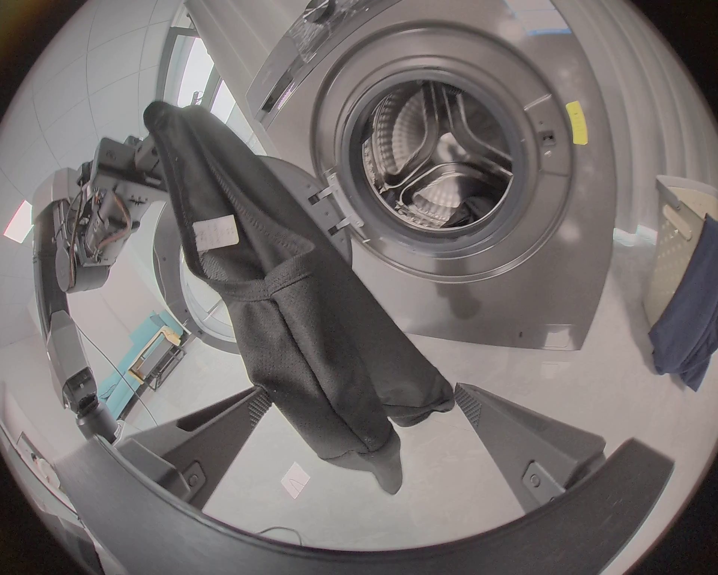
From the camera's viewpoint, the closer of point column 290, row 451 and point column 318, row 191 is point column 318, row 191.
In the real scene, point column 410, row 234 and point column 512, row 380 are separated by 17 in, point to point.
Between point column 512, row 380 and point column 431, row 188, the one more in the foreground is point column 512, row 380.
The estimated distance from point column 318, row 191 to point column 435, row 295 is 14 in.
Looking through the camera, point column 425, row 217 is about 24 in away.
